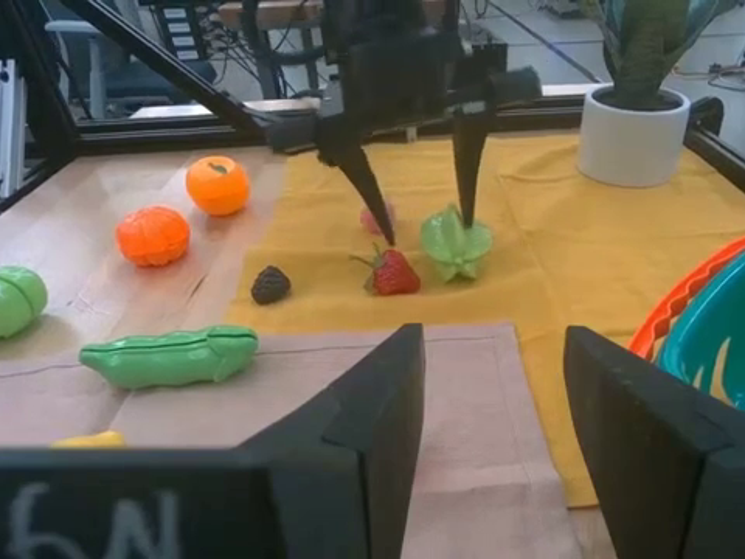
**How wide is the green toy vegetable at [179, 357] from the gripper's point of view in m?**
0.029 m

**What's the real length of the green toy vegetable at [179, 357], longest dimension in m?**
0.090 m

**Find the real distance, not the image one, between the green toy vegetable at [179, 357] and the fruit at [393, 280]. I need it in m.**
0.141 m

